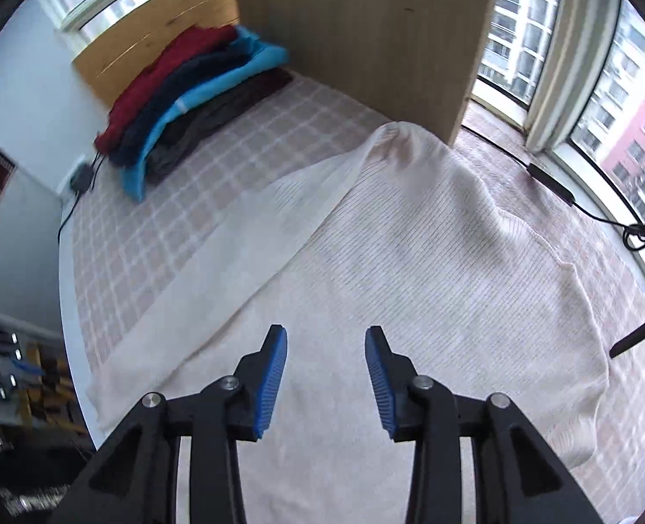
Input: Where in the image can you see a wooden board?
Output: <367, 38>
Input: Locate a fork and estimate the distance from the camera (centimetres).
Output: not in the image
